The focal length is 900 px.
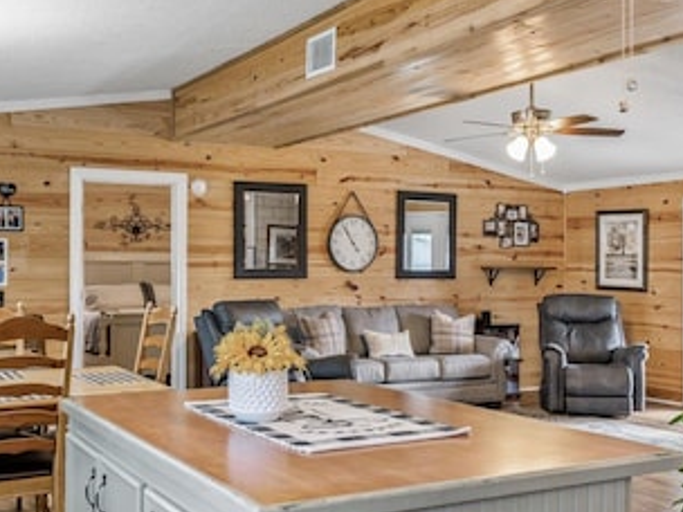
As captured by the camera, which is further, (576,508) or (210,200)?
(210,200)

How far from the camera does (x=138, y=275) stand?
9.65 m

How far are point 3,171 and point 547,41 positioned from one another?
4438 mm

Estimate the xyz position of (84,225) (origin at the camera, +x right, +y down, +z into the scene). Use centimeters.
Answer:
(-205, -24, 721)

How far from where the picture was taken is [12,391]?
11.6 ft

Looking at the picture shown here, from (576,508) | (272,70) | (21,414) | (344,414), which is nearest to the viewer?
(576,508)

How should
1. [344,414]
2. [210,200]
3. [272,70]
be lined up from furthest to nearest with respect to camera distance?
1. [210,200]
2. [272,70]
3. [344,414]

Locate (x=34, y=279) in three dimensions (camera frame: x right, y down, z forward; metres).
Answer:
(-2.34, 0.18, 6.89)

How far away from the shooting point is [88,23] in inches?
177

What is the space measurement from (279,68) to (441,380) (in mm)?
3406

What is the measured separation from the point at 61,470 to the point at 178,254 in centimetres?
395

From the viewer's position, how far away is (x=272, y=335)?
245 cm

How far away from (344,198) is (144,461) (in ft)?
20.9

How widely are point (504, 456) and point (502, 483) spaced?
18 cm

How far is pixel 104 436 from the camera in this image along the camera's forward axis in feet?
7.79

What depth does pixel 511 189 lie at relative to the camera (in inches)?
367

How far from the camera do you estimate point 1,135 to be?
22.3 feet

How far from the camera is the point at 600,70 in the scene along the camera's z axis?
6.07 metres

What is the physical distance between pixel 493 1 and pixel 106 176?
4.36 metres

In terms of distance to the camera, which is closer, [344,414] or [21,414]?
[344,414]

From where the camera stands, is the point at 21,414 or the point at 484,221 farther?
the point at 484,221

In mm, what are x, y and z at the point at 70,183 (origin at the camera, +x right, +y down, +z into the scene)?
(-2116, -569, 7064)

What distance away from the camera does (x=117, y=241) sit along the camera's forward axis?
7416 millimetres
